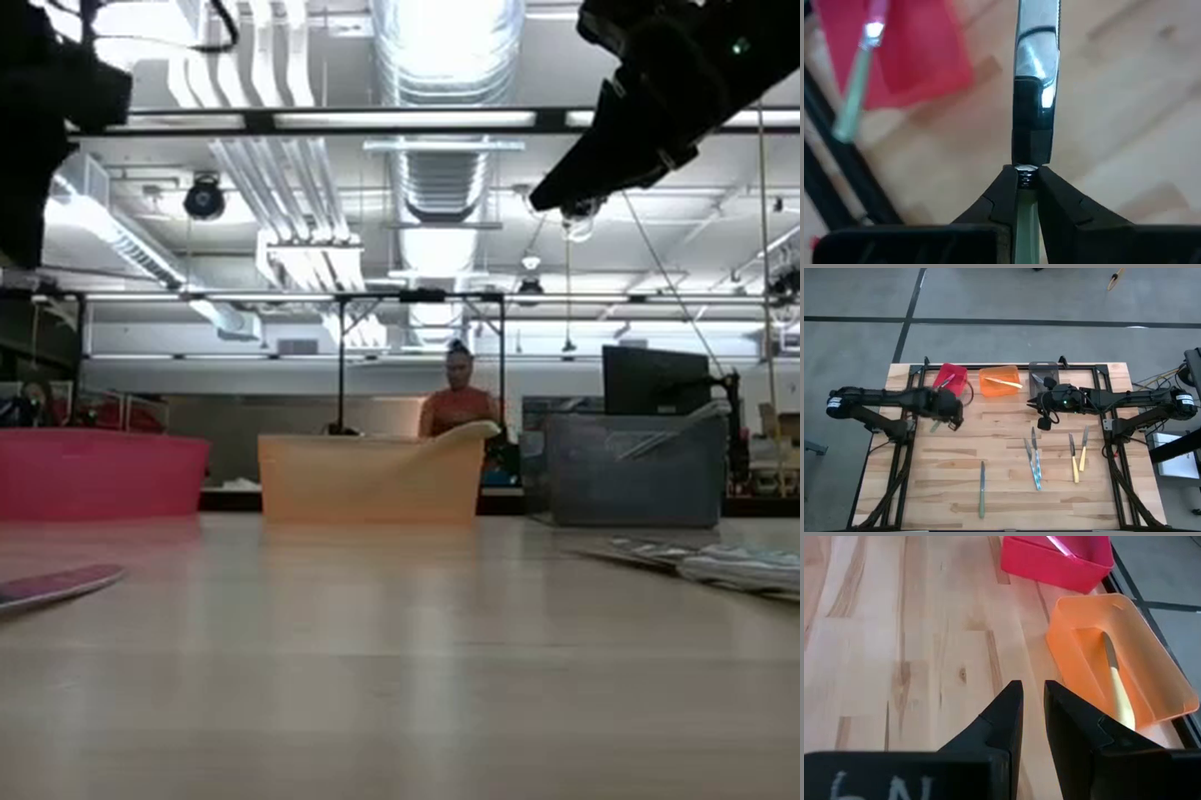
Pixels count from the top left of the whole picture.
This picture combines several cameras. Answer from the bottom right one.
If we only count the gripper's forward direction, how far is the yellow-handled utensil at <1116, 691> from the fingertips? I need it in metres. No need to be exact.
0.17m.
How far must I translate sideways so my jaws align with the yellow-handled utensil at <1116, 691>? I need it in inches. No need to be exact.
4in right.
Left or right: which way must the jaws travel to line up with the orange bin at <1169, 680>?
Right.
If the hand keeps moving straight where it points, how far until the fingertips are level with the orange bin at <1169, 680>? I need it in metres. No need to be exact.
0.22m.
